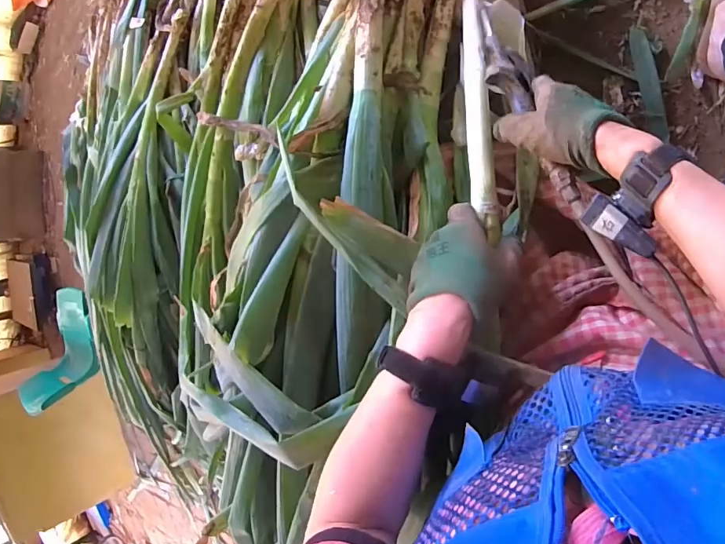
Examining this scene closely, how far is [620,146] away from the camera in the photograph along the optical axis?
0.334m

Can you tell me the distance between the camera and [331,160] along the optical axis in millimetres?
499

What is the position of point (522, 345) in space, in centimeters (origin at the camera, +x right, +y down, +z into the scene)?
(15.7, 7.4, 45.8)

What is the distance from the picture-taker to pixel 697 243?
290mm

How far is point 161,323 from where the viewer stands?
30.71 inches

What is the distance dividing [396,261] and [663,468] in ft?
1.010

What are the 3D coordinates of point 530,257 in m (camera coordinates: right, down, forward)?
(0.186, -0.017, 0.514)

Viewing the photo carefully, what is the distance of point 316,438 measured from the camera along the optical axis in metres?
0.398

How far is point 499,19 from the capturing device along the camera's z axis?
0.528 metres

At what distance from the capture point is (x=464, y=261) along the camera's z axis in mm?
382

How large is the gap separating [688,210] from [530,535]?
0.256 meters

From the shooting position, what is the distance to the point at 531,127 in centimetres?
39.2

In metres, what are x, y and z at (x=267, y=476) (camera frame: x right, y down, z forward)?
(-0.118, 0.224, 0.505)

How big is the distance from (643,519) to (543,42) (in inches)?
30.88

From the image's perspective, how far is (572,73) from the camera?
72.0 cm
